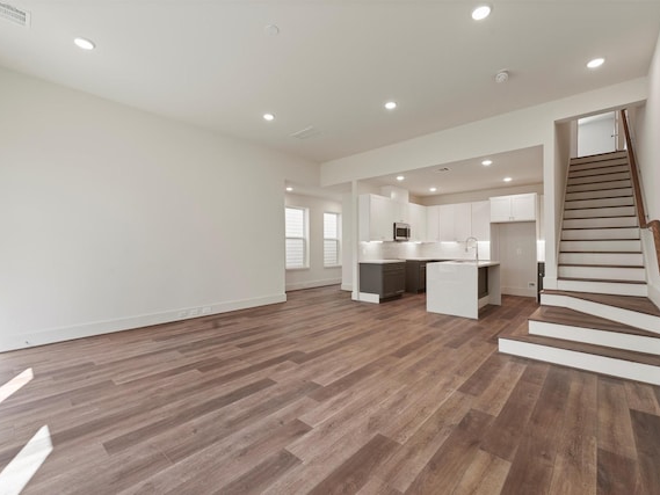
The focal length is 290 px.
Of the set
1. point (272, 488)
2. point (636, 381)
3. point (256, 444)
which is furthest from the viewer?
point (636, 381)

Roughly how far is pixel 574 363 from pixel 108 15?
542 centimetres

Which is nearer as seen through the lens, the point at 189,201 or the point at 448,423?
the point at 448,423

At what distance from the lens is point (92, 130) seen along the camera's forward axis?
4.14 meters

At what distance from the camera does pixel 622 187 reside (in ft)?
15.9

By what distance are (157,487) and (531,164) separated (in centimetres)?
660

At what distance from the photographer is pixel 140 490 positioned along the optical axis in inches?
58.3

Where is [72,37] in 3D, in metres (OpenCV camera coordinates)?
(-2.54, -2.08, 3.00)

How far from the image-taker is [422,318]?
190 inches

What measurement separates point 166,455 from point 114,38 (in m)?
3.69

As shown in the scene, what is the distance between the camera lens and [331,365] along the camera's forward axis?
2956mm

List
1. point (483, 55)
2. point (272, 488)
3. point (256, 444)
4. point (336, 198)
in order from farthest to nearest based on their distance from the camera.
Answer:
point (336, 198), point (483, 55), point (256, 444), point (272, 488)

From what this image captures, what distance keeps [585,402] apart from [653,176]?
3.00m

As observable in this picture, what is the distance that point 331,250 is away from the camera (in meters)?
9.48

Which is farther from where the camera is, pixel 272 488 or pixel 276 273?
pixel 276 273

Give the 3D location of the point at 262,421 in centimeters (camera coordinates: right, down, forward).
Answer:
(-46, 121, 205)

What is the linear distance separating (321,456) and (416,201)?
326 inches

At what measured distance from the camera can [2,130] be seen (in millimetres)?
3568

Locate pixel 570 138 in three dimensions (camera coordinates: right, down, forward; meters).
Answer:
(5.02, -2.28, 5.85)

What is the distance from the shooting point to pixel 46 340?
3.81 m

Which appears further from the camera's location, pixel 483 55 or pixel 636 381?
pixel 483 55

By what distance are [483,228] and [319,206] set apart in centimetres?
466

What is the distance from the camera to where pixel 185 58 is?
3.25m
